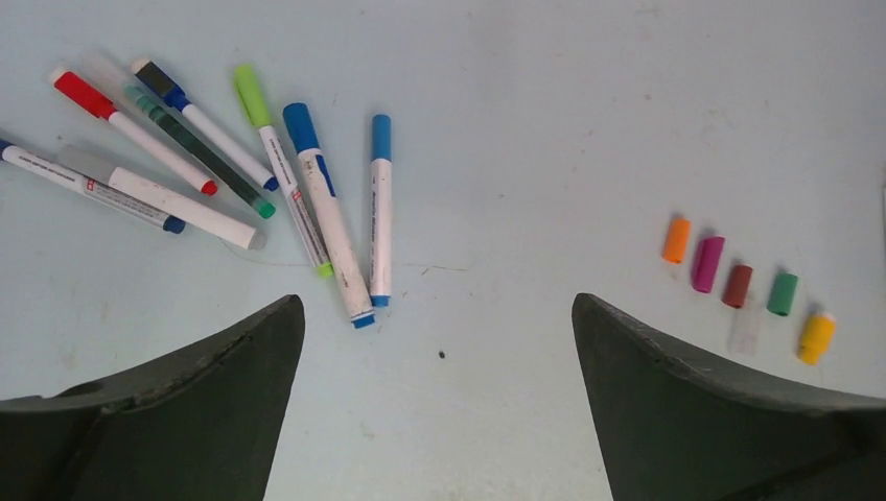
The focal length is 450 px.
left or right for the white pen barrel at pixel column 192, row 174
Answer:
Left.
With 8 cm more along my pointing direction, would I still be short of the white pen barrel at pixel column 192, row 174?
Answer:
Yes.
